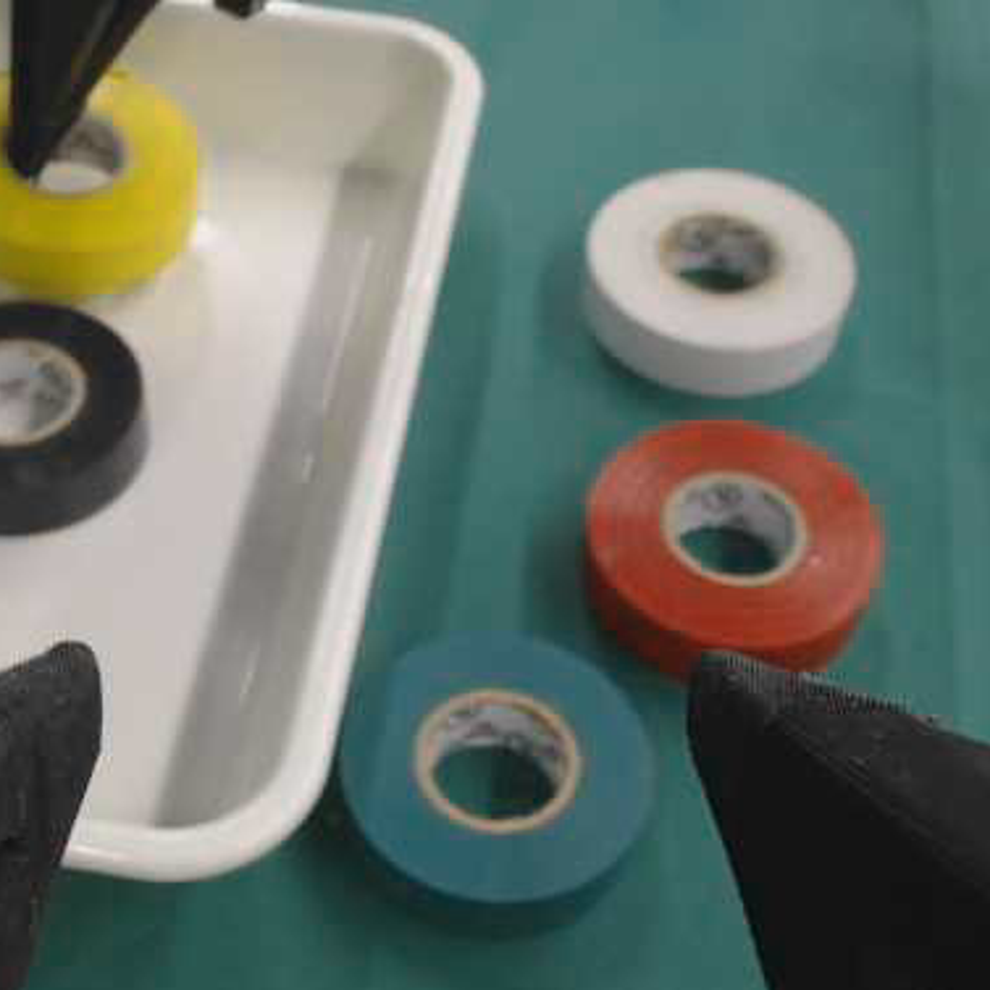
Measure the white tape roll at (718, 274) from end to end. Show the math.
True size ≈ 7.4 cm
Edges: (589, 283), (854, 283)
Size in the image = 854 - 589 = 265 px
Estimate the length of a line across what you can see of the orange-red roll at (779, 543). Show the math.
True size ≈ 7.4 cm
Edges: (589, 558), (882, 535)
Size in the image = √((882 - 589)² + (558 - 535)²) = 294 px
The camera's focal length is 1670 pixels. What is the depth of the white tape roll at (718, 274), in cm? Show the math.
Depth = focal length × true size / size in the image = 1670 × 7.4 / 265 = 46.6 cm
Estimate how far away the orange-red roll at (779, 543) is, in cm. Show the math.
Depth = focal length × true size / size in the image = 1670 × 7.4 / 294 = 42.0 cm
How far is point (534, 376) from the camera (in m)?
0.467
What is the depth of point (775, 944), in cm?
14.4
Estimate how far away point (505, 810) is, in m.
0.380
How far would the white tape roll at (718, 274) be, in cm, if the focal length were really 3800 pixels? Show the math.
Depth = focal length × true size / size in the image = 3800 × 7.4 / 265 = 106.1 cm
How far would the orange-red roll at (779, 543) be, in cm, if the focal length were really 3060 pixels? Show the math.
Depth = focal length × true size / size in the image = 3060 × 7.4 / 294 = 77.0 cm
